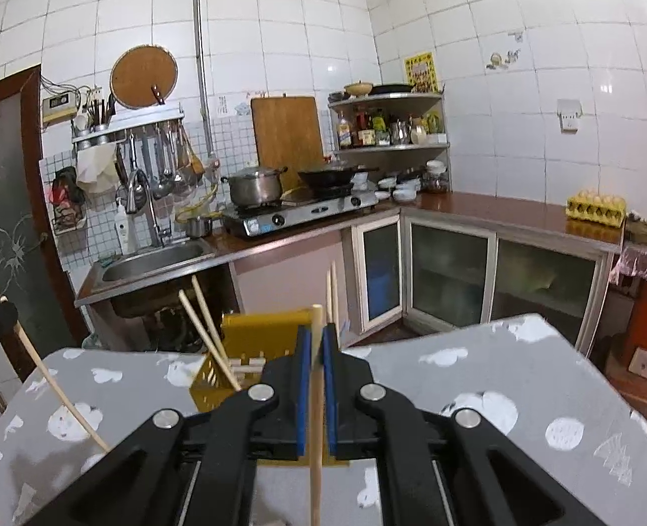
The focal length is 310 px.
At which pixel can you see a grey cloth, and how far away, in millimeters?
(488, 373), 396 millimeters

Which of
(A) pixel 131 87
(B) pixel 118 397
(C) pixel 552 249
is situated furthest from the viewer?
(A) pixel 131 87

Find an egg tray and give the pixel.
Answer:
[595, 209]

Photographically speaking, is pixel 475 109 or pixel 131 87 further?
pixel 475 109

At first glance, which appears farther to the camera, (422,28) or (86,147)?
(422,28)

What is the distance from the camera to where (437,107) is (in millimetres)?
1729

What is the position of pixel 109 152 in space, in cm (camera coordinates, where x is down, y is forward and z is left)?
(-50.1, 110.7, 98.6)

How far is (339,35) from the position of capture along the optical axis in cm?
175.4

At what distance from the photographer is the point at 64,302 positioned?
1218 millimetres

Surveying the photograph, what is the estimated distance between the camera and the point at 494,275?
1207mm

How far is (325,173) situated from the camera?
148.2 centimetres

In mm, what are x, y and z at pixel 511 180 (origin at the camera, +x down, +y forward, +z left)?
(-466, 1512, -1098)

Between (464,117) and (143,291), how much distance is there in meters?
1.955

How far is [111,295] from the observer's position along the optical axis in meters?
0.882

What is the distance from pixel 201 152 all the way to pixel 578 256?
1793 mm

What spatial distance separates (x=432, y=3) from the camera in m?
1.395

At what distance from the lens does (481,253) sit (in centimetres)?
124.2

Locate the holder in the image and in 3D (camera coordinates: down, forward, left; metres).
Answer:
(258,329), at (0.072, 0.326, 0.070)

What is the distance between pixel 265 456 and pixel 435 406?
0.365 meters

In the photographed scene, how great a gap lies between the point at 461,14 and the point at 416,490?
7.118ft
